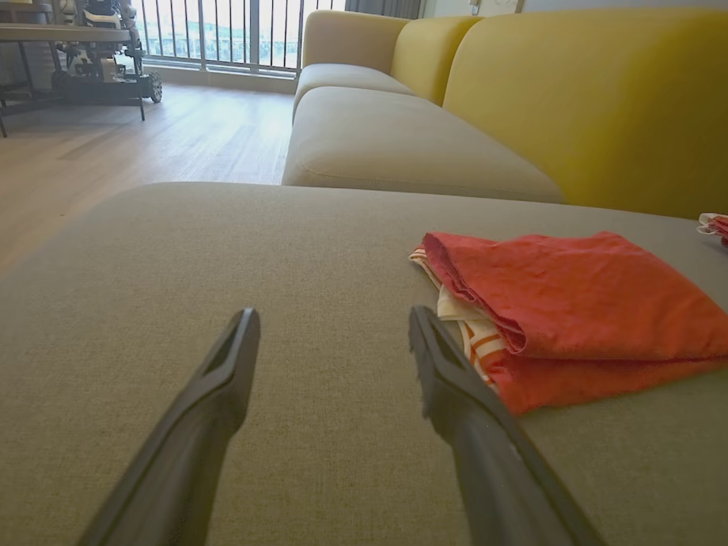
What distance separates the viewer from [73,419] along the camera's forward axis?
19.4 centimetres

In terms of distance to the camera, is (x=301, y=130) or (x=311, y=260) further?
(x=301, y=130)

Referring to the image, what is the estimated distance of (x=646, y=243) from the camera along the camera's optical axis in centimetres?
47.2

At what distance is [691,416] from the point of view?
0.858 ft

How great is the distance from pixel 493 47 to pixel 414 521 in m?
1.438

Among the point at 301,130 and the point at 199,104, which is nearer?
the point at 301,130

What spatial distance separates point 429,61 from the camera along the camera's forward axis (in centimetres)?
186.1

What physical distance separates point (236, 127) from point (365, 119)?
5.038 ft

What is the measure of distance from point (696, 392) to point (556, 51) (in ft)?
3.071

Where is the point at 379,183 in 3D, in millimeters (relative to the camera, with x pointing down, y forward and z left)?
(-166, 724, -27)

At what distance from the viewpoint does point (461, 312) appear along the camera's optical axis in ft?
0.960

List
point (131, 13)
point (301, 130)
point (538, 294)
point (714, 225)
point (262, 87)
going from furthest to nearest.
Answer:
point (262, 87) > point (131, 13) > point (301, 130) > point (714, 225) > point (538, 294)

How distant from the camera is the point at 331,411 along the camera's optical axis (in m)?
0.225

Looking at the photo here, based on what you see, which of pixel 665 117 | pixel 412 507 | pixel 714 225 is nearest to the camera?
pixel 412 507

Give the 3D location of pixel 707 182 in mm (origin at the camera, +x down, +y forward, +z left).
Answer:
(-169, 750, -638)

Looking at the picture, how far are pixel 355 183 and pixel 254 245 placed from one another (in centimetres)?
40.1

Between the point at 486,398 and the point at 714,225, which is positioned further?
the point at 714,225

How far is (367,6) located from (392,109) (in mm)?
2767

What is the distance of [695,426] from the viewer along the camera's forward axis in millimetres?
257

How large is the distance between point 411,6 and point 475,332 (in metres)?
3.854

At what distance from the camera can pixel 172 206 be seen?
424 mm

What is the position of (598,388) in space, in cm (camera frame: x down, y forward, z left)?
(7.5, 25.6, -15.1)

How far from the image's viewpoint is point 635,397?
0.871ft
